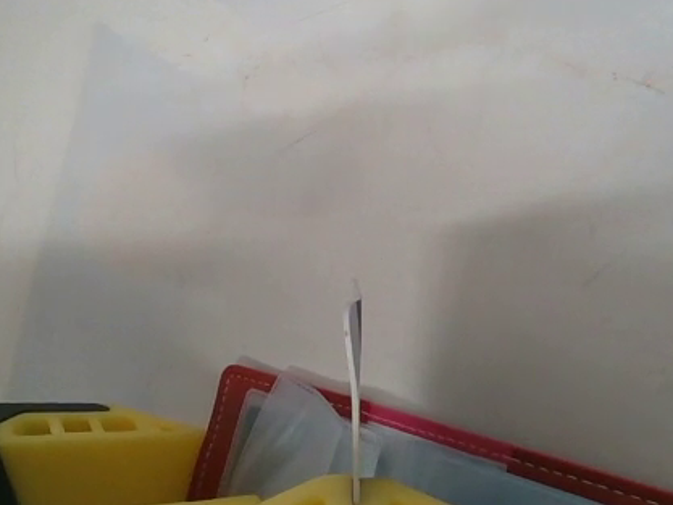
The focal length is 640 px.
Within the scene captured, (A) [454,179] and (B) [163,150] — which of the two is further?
(B) [163,150]

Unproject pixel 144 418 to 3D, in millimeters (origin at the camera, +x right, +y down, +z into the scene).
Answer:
(-60, 52, 197)

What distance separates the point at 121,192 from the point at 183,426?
133 millimetres

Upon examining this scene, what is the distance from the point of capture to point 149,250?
26.1 cm

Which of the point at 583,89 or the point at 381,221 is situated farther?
the point at 381,221

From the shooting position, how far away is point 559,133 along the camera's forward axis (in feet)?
0.480

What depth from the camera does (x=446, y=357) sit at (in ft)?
0.496

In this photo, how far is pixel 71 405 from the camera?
0.641 ft

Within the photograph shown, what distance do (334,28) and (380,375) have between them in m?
0.118

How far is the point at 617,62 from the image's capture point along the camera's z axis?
141 millimetres

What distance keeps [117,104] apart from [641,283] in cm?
26.9

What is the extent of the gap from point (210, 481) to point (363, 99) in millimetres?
125

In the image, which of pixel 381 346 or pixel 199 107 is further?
pixel 199 107

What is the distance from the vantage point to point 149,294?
0.829 ft

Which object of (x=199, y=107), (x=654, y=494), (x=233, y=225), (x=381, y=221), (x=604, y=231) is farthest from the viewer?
(x=199, y=107)

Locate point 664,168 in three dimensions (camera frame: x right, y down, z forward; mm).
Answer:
(67, -17, 128)

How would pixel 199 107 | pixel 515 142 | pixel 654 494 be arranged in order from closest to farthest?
pixel 654 494, pixel 515 142, pixel 199 107

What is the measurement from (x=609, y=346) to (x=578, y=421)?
0.054 feet

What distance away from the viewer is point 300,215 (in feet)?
0.661

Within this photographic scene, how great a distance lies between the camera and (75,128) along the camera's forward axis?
348 mm

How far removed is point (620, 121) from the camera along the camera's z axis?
137mm

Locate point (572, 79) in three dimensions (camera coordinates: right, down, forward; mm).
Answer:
(55, -40, 148)

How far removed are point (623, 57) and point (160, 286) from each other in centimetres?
18.0
